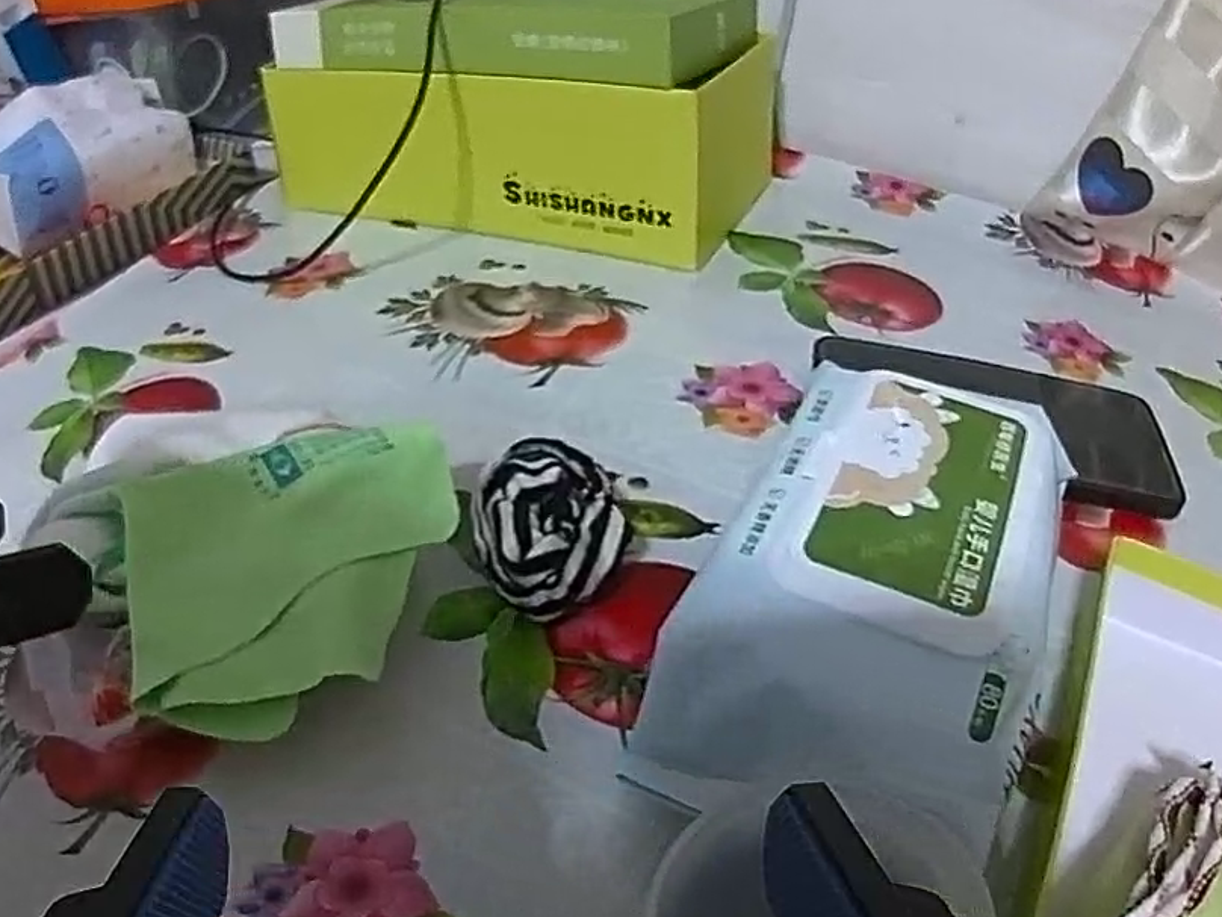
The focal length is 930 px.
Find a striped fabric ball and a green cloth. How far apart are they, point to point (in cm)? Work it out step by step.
Striped fabric ball: at (554, 533), depth ≈ 28.4 cm
Green cloth: at (268, 560), depth ≈ 26.0 cm
Gap in the image plane ≈ 8.3 cm
Depth gap = 28.4 − 26.0 = 2.4 cm
Straight-line distance = √(gap in the image plane² + depth gap²) = √(8.3² + 2.4²) = 8.6 cm
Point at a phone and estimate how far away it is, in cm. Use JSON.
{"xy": [1116, 451], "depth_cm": 31.4}
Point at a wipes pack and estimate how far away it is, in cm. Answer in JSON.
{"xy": [856, 628], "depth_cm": 20.3}
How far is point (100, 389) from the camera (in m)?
0.423
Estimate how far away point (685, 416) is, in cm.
36.0
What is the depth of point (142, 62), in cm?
60.5
